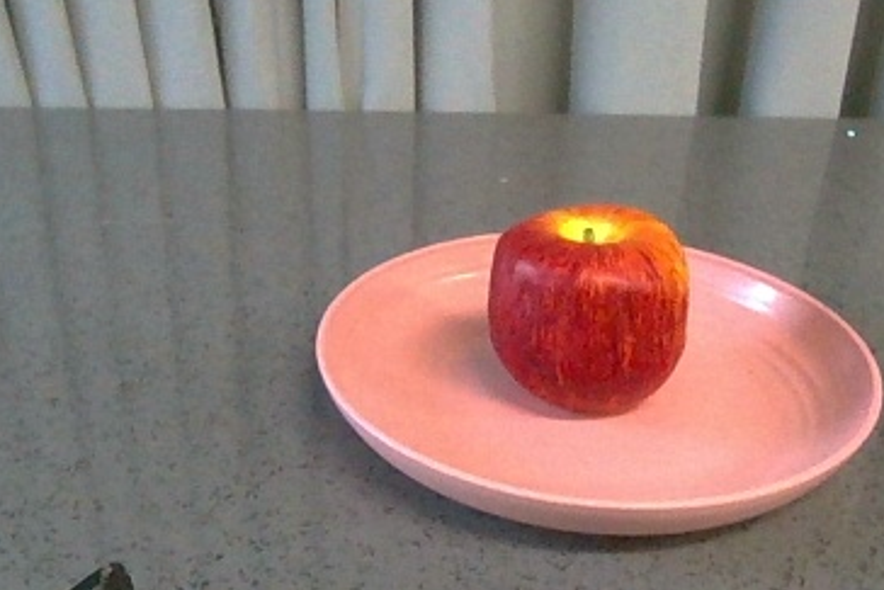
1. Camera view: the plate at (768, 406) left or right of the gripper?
right
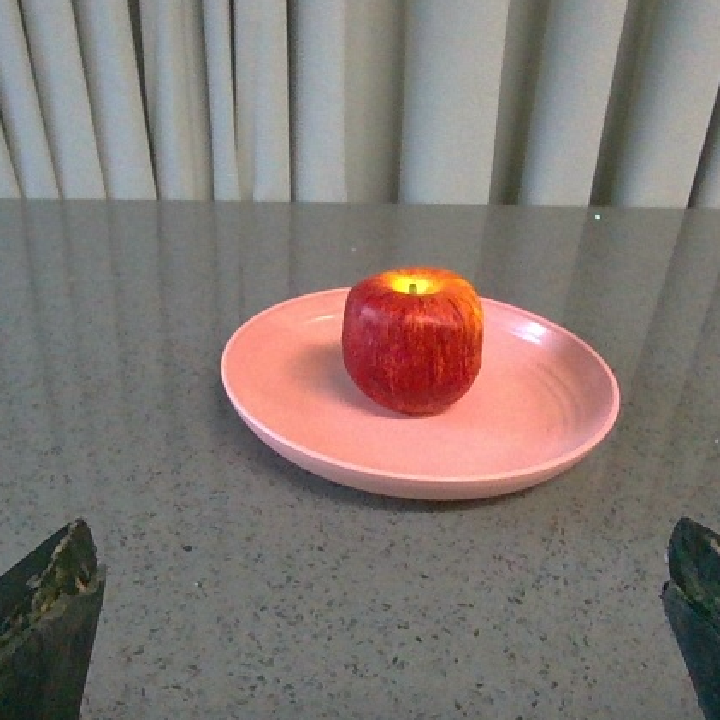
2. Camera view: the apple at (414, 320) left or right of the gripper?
right
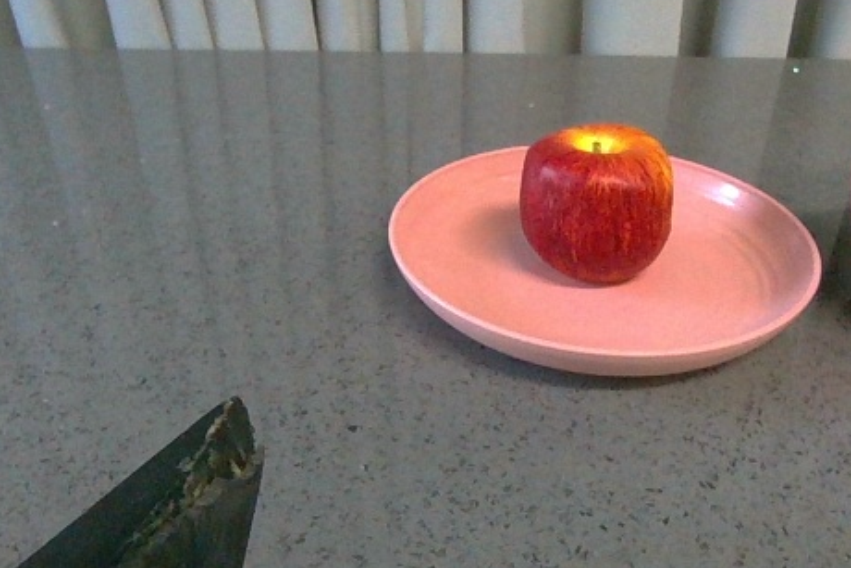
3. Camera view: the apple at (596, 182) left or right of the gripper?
right
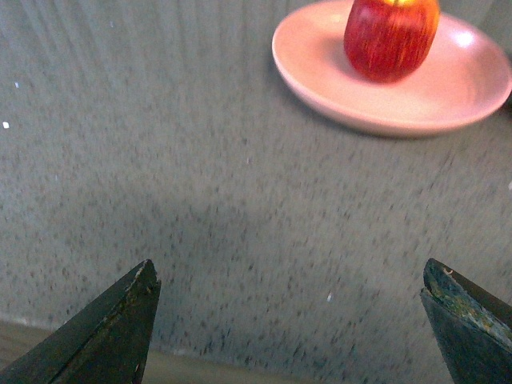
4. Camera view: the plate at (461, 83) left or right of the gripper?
right
